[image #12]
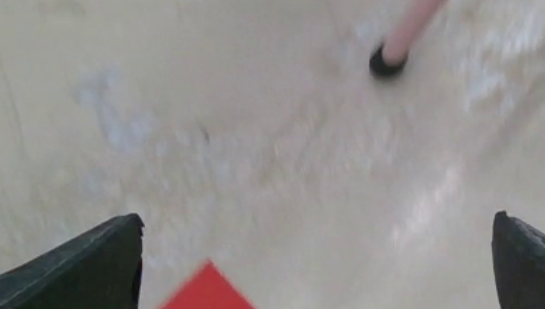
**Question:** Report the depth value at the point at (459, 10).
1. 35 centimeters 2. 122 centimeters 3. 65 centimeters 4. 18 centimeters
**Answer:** 1

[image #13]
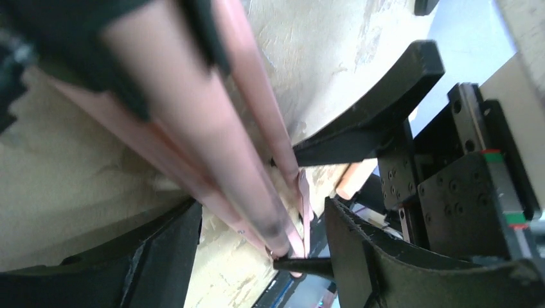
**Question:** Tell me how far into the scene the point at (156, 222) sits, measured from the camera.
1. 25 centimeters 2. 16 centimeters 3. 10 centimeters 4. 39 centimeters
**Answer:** 3

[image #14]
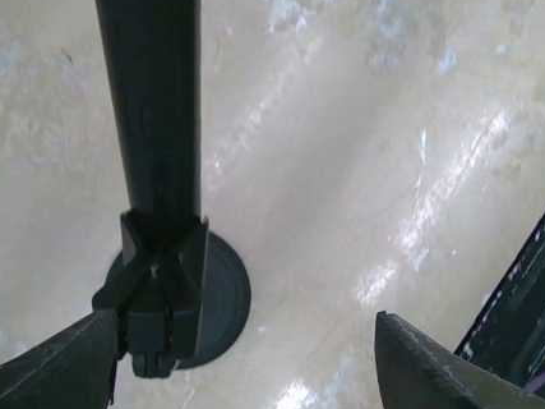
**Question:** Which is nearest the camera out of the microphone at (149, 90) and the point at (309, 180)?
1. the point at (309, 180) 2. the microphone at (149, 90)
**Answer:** 2

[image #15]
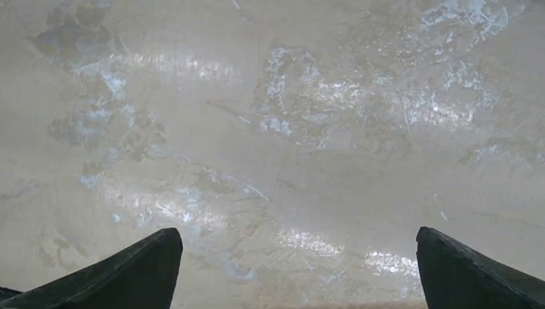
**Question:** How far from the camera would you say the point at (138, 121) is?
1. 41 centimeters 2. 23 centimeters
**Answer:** 1

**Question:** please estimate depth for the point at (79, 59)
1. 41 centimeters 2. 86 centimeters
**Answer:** 1

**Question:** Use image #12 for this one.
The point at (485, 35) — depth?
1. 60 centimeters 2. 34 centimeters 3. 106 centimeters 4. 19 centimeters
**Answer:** 2

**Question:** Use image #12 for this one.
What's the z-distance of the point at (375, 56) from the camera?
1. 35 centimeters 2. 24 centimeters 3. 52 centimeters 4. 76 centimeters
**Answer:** 1

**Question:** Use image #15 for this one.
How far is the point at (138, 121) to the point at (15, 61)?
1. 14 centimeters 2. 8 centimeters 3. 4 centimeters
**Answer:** 1

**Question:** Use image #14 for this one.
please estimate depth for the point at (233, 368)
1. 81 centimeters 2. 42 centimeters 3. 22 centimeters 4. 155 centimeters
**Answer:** 2

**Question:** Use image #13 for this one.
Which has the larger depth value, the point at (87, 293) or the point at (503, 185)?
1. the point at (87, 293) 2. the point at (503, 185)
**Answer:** 2

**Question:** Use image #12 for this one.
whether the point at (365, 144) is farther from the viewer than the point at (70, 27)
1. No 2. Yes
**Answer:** 1

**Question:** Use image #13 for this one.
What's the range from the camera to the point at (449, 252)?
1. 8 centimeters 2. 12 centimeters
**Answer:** 2

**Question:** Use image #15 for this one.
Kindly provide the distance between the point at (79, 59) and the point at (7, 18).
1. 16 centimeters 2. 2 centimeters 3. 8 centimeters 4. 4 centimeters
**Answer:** 3

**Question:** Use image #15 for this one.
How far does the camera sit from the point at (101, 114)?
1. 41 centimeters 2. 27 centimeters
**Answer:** 1

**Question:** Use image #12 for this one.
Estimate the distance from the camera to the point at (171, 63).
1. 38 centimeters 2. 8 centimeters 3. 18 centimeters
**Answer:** 1

